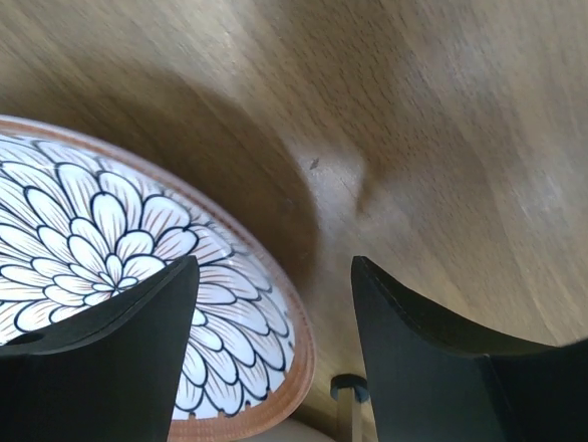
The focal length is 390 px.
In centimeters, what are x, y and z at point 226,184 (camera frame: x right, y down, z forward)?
(-2.8, -1.5, 16.1)

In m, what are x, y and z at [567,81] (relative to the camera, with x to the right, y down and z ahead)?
(0.085, -0.043, 0.122)

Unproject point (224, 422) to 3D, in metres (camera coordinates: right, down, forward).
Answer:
(-0.039, 0.113, 0.220)

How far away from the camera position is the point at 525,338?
194 millimetres

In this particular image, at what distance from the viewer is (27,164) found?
5.86 inches

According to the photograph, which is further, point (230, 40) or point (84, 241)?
point (84, 241)

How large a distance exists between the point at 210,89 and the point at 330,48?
0.04 meters

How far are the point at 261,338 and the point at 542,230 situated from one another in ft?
0.43

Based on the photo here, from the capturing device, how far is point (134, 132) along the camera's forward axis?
0.499 ft

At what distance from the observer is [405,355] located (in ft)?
0.27

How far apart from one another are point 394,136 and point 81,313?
0.11 meters

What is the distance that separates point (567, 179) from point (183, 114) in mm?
142

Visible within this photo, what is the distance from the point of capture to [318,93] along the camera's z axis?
5.27 inches

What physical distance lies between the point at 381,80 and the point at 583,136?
0.07 metres

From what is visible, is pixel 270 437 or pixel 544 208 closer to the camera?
pixel 544 208

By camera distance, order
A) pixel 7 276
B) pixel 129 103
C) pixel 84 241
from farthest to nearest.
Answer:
pixel 7 276, pixel 84 241, pixel 129 103

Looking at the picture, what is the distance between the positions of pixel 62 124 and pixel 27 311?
0.400ft

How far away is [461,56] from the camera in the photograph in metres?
0.12

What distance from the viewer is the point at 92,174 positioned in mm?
150

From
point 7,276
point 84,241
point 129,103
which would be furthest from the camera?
point 7,276

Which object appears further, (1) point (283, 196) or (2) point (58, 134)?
(1) point (283, 196)

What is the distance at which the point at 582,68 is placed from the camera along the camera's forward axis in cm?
11.9

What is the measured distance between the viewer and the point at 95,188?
158mm
